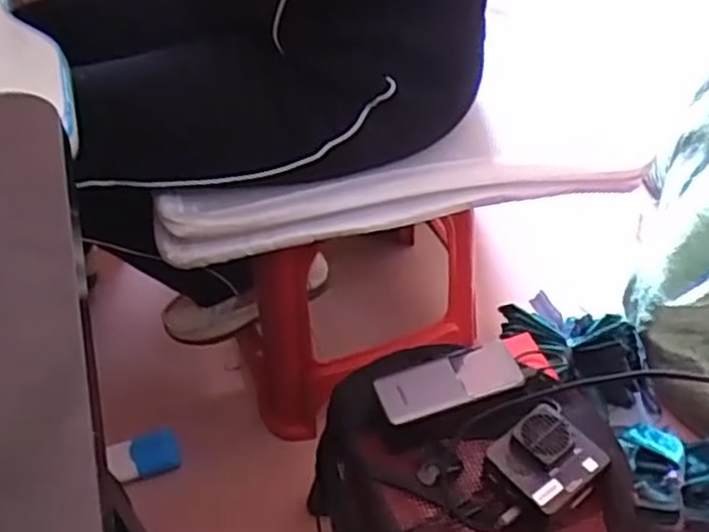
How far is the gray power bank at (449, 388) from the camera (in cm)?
66.6
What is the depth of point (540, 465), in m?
0.601
